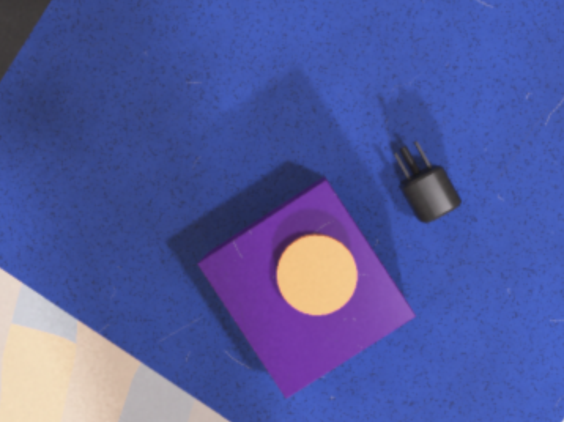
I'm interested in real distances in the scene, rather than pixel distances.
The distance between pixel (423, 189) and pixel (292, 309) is 9 cm.
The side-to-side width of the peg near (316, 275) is 4 cm.
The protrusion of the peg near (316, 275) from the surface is 1 cm.
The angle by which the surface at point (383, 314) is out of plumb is 90 degrees.
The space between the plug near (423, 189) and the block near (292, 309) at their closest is 3 cm.
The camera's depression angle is 85 degrees.
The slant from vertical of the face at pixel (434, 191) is 89 degrees.
